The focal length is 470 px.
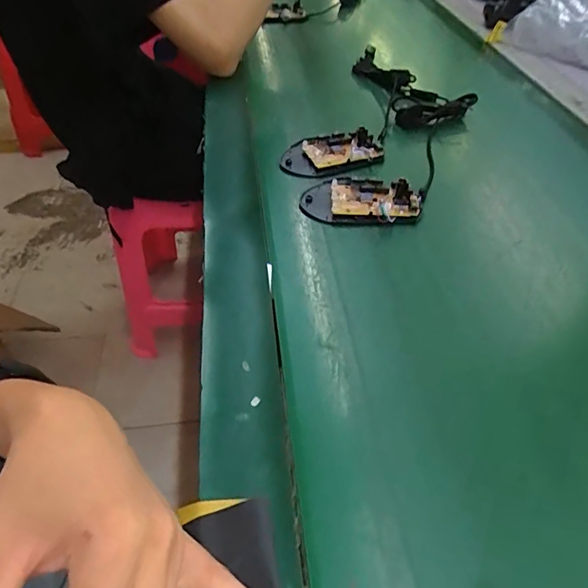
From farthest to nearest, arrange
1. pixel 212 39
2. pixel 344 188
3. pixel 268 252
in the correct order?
pixel 212 39 → pixel 344 188 → pixel 268 252

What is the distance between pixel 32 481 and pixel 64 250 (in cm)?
154.6

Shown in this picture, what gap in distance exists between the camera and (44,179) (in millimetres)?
2074

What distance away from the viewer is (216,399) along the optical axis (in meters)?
0.294

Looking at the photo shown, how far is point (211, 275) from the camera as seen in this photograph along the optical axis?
1.233 ft

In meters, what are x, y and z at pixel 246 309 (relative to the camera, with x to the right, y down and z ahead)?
(-0.036, 0.011, 0.352)

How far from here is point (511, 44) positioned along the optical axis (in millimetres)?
731

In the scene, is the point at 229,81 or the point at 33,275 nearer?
the point at 229,81

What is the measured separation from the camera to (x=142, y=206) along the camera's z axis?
973 millimetres

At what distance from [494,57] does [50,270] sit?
1.391 metres

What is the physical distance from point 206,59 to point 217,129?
0.169m

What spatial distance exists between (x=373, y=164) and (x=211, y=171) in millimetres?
167

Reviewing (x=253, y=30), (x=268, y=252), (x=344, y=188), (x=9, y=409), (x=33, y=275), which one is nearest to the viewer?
(x=9, y=409)

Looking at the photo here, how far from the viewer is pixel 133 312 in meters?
1.111

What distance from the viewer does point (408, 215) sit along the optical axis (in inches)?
16.61

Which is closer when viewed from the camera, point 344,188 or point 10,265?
point 344,188

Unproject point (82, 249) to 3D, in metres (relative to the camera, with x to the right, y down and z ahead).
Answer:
(-0.721, -0.151, 1.594)

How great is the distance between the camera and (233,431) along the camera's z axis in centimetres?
28.0

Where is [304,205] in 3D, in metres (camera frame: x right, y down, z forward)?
(0.010, -0.083, 0.440)

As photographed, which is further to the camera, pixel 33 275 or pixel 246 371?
pixel 33 275

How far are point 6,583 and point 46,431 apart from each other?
0.066m

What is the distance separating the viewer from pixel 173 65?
43.95 inches

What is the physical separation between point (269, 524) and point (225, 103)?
1.770 feet
